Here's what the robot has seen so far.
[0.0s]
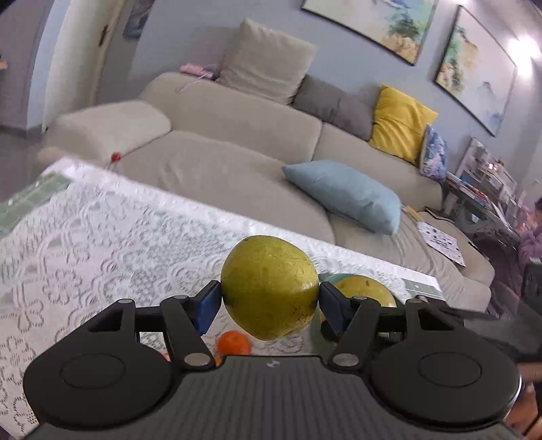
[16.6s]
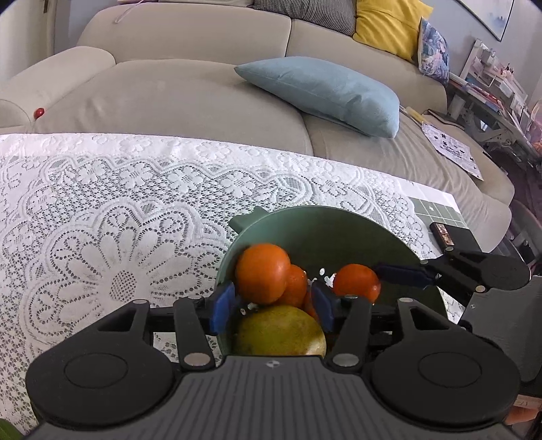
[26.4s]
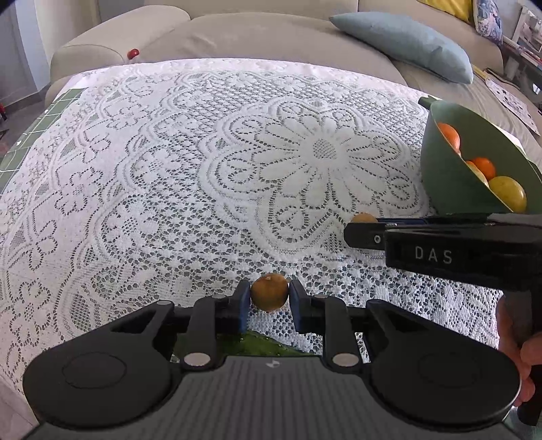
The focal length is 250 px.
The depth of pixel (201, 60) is 409 mm.
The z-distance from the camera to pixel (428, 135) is 204 mm.
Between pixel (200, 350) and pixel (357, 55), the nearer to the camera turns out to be pixel (200, 350).
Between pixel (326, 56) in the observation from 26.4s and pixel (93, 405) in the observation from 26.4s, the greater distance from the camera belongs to pixel (326, 56) in the observation from 26.4s.
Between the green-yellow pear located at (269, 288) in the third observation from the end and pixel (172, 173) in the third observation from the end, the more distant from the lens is pixel (172, 173) in the third observation from the end.
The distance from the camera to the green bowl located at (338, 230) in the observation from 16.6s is 239 mm.
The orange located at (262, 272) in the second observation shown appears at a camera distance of 173 mm.
